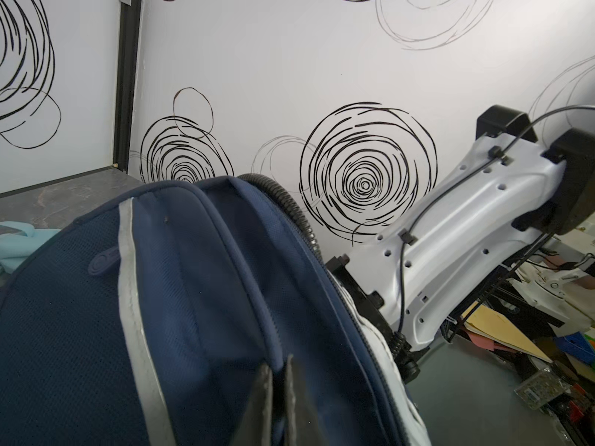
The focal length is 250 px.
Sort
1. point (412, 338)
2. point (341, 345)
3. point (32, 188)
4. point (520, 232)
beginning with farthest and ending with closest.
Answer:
1. point (32, 188)
2. point (412, 338)
3. point (520, 232)
4. point (341, 345)

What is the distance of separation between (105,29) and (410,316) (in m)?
0.818

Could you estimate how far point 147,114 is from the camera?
673 millimetres

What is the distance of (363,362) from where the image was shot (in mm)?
96

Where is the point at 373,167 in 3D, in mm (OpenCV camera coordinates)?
(180, -123, 614)

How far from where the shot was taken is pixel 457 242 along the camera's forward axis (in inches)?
8.92

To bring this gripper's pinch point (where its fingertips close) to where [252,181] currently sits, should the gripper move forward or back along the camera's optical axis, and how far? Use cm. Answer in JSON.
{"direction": "forward", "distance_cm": 6.1}

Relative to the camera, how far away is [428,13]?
49.7 centimetres

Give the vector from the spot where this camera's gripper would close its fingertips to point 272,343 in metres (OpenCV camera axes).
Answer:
(-0.001, -0.011, -0.003)

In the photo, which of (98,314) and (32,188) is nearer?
(98,314)

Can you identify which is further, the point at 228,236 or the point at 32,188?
the point at 32,188

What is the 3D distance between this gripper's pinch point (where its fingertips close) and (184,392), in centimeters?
4.0

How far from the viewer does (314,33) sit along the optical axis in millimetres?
538

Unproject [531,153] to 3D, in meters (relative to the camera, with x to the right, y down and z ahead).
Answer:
(0.195, -0.055, 0.226)

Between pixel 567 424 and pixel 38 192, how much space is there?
4.052ft

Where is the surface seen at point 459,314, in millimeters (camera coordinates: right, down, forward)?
(199, 107, 323)

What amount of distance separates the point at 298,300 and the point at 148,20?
2.548ft

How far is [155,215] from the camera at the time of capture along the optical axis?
0.131 m

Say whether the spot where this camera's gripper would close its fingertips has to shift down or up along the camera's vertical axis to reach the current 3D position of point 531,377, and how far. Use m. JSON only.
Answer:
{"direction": "down", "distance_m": 0.273}

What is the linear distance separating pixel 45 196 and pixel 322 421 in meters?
0.681

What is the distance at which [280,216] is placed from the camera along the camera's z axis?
129 millimetres

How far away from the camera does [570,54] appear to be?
19.16 inches

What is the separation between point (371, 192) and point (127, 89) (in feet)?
2.261

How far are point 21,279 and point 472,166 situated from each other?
0.337 meters

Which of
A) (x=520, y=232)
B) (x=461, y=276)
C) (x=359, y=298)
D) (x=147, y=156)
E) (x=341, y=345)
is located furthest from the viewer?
(x=147, y=156)

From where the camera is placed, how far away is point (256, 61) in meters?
0.577

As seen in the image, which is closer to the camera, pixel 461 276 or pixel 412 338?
pixel 461 276
